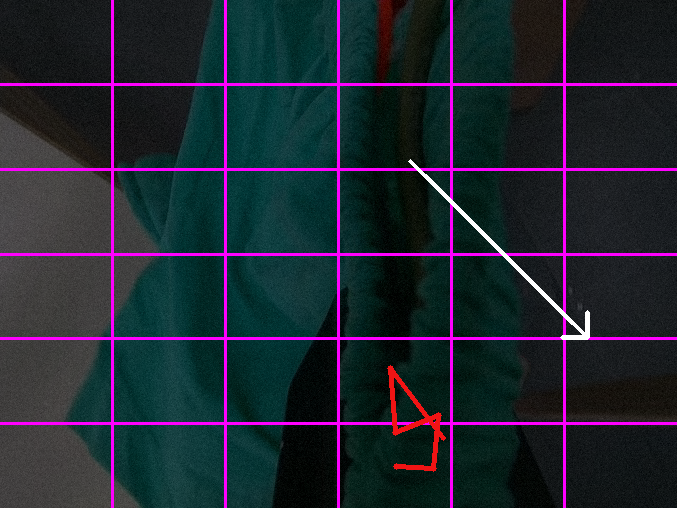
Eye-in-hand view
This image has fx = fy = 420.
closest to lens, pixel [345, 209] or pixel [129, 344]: pixel [345, 209]
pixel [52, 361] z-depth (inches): 10.1
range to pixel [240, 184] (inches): 7.7
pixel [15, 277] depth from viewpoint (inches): 11.1
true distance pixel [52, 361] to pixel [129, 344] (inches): 3.6
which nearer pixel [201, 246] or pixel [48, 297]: pixel [201, 246]
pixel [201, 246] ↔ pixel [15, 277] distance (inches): 7.2
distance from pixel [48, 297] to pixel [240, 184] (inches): 7.0
